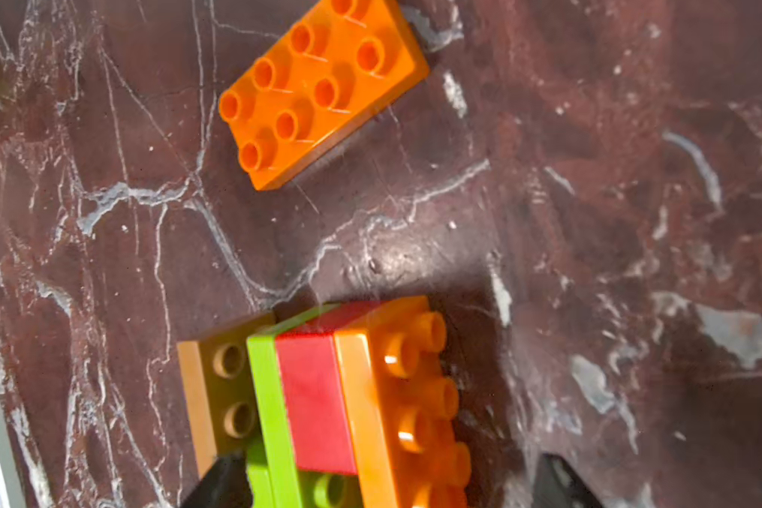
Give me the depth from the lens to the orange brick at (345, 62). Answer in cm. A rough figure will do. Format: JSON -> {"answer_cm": 14}
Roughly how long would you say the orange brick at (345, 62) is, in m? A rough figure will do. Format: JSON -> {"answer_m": 0.06}
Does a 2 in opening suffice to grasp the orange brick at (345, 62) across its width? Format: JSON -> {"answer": true}
